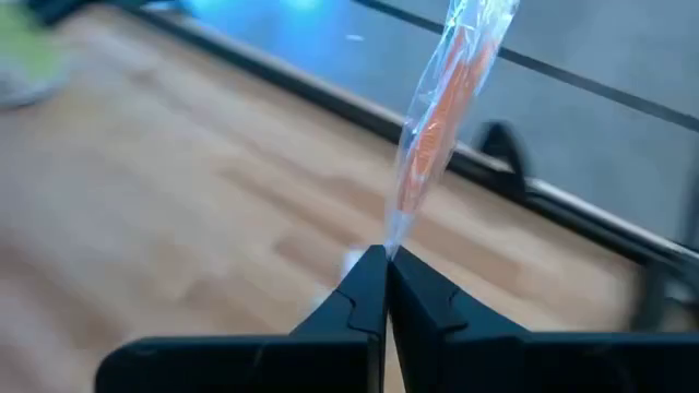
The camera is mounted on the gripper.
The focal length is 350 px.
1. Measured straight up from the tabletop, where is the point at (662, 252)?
2.0 centimeters.
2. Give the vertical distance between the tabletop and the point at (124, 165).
0.0 centimeters.
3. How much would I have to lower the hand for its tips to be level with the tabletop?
24.1 centimeters.
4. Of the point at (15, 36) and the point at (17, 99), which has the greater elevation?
The point at (15, 36).
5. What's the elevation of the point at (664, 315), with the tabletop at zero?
1.9 centimeters.
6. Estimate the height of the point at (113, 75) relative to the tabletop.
0.0 centimeters.
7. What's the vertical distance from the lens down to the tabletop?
34.6 centimeters.
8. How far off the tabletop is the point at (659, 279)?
1.8 centimeters.
